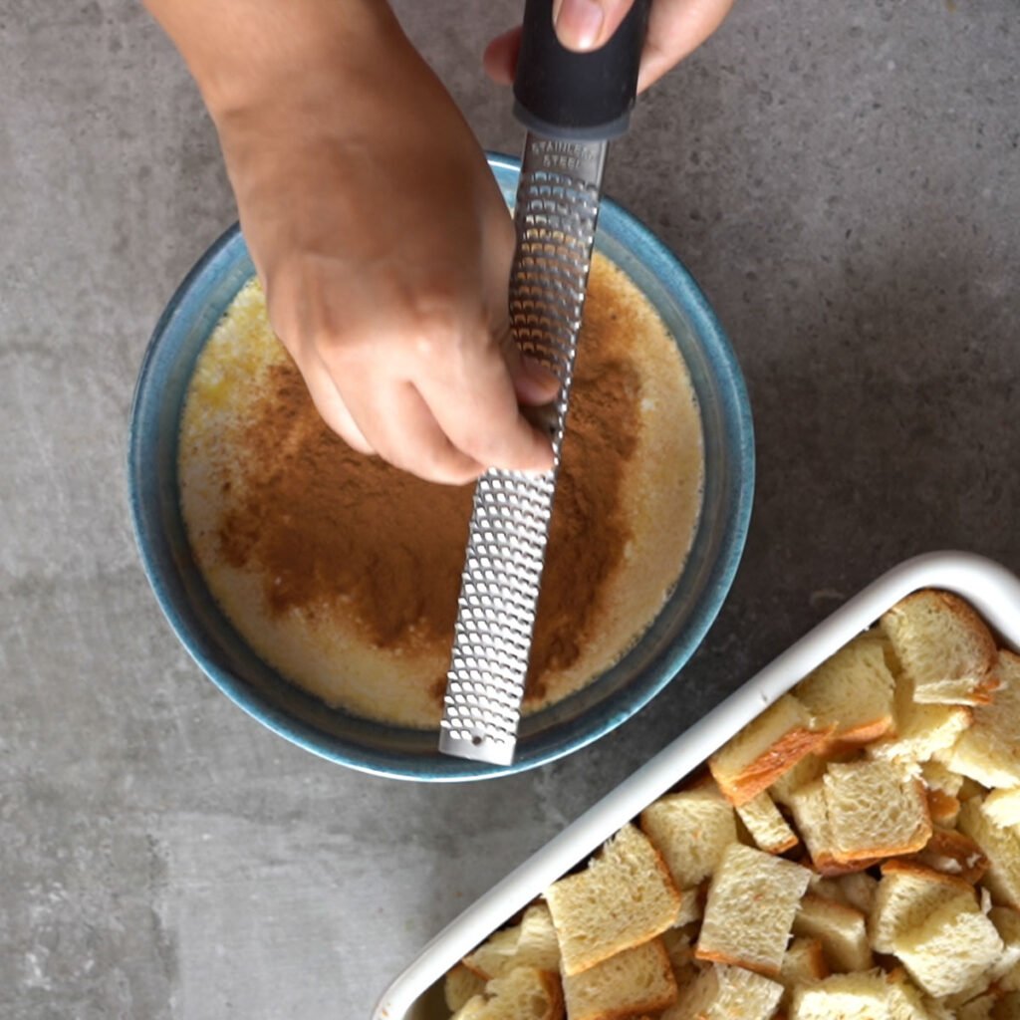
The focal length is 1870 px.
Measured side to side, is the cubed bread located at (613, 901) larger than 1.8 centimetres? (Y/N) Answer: Y
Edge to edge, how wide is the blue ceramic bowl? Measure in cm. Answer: approx. 22.0 centimetres
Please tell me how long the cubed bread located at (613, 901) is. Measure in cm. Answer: approx. 5.3 centimetres
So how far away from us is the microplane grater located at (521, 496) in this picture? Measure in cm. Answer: approx. 61.2 centimetres
